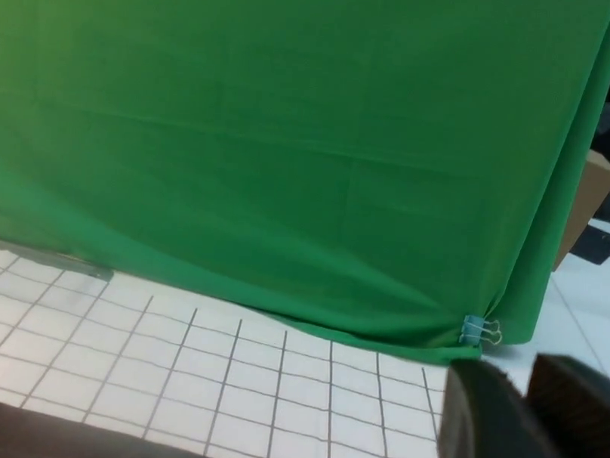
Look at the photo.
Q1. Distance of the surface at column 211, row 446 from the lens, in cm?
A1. 52.6 cm.

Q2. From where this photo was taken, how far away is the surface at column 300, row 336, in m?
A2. 0.705 m.

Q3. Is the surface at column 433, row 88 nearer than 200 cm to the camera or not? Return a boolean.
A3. True

